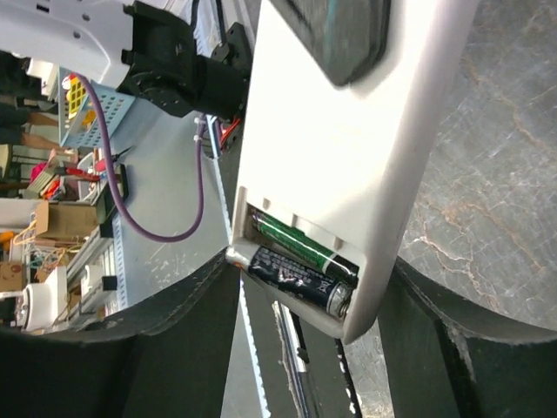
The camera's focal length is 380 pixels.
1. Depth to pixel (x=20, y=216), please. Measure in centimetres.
approximately 325.8 cm
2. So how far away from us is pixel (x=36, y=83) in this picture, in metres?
approximately 1.331 m
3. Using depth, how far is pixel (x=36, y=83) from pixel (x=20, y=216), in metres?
approximately 2.374 m
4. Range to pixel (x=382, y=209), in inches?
approximately 3.4 in
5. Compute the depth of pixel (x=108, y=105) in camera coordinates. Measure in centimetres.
approximately 75.6 cm
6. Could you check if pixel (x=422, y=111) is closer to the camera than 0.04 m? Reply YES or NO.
NO
